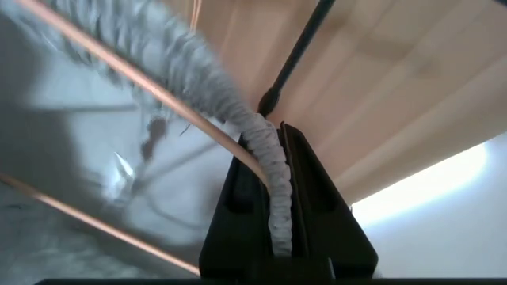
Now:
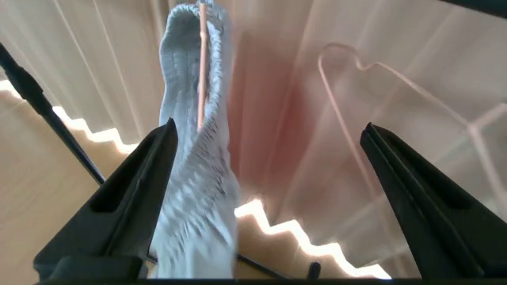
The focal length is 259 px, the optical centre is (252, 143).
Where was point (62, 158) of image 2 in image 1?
out of view
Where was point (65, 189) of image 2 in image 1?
out of view
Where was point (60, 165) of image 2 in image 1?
out of view
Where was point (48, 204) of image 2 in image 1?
out of view
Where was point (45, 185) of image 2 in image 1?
out of view
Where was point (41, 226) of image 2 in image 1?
out of view
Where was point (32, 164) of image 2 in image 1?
out of view
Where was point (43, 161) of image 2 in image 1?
out of view
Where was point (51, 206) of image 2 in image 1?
out of view
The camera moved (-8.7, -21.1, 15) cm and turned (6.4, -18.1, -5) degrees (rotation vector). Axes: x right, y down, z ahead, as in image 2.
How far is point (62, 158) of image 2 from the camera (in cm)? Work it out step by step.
Same point in image 1: out of view, so can't triangulate
Depth by eye: about 109.8 cm
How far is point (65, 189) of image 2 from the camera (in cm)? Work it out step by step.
Same point in image 1: out of view, so can't triangulate
Depth by eye: about 103.1 cm
